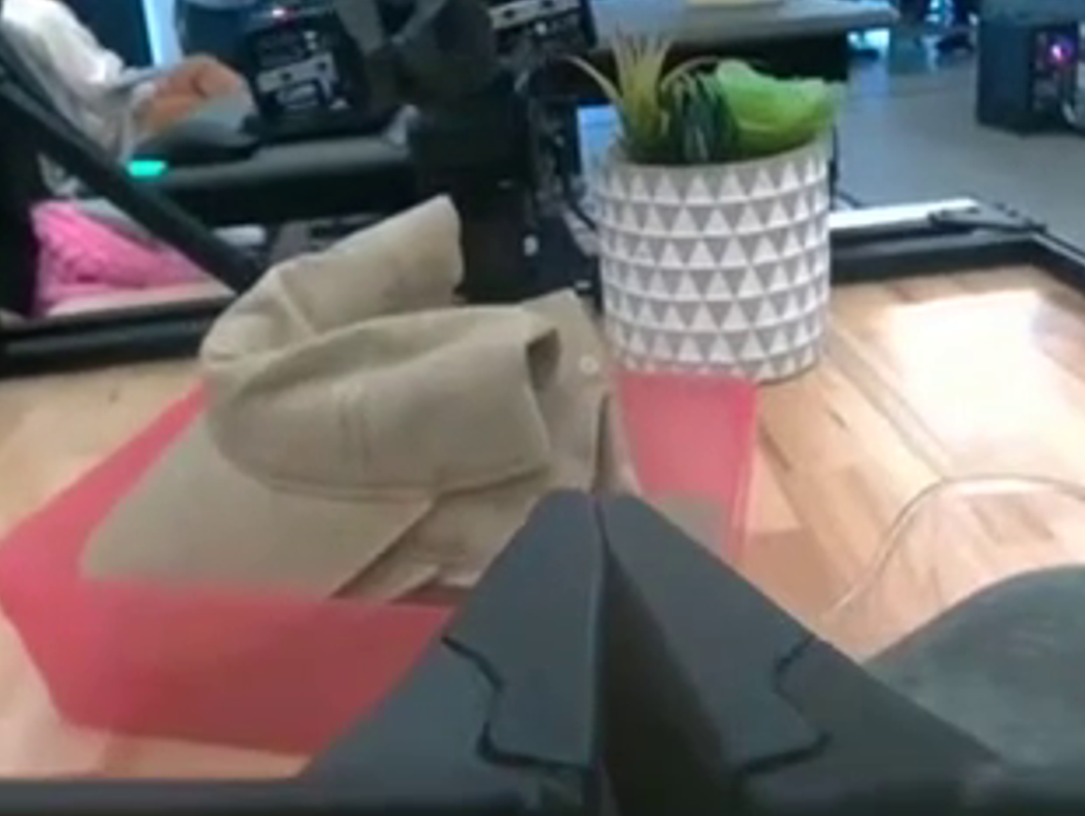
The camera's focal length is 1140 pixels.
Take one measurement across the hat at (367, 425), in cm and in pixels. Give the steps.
Physical size ≈ 19.8 cm
Endpoints: (89, 541), (596, 330)
Size in the image = sqrt((596 - 89)^2 + (541 - 330)^2) = 549 px
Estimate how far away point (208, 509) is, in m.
0.391
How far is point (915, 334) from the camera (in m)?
0.680
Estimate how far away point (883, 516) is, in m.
0.489
